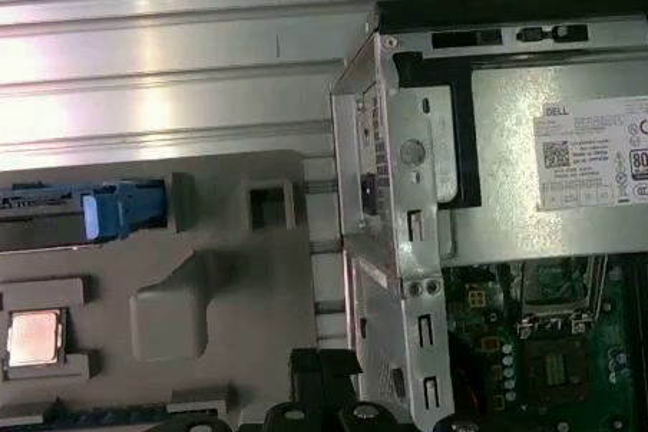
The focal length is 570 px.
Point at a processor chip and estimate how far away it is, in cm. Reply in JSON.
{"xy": [36, 332], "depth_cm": 35.5}
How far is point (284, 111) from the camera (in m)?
0.381
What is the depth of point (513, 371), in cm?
35.7
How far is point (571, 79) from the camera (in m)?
0.223
